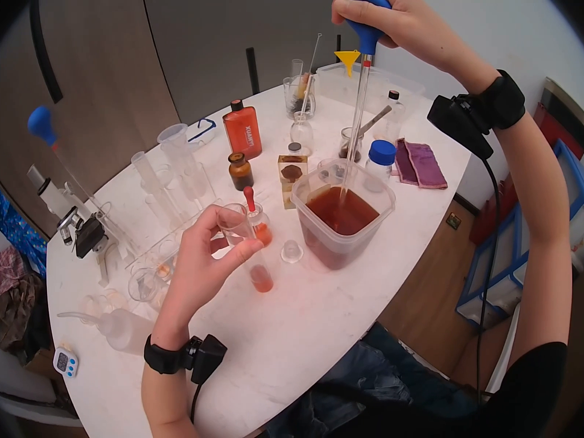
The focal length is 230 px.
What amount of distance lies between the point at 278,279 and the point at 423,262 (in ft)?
4.169

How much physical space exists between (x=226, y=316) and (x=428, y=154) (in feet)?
1.978

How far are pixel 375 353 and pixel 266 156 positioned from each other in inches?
21.01

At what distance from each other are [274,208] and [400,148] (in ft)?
1.235

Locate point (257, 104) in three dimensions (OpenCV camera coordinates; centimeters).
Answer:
(-13.5, -46.1, 80.9)

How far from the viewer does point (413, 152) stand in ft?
1.668

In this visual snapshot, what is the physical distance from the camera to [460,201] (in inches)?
53.49

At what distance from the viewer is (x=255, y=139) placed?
509 mm

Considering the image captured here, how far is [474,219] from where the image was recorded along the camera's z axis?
1.256 meters

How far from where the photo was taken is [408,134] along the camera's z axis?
0.654m

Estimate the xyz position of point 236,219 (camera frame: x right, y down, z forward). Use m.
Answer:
(-0.057, 0.000, 0.225)

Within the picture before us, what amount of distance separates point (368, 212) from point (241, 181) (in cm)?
28.3

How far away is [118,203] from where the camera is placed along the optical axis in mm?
497

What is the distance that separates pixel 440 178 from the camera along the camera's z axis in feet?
1.478

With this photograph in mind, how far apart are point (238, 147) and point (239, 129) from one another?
4.7 centimetres

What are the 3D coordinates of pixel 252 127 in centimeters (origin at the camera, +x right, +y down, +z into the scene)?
(-8.9, -21.0, 48.0)

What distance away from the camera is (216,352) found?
204mm

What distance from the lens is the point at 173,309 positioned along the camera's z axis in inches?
7.06
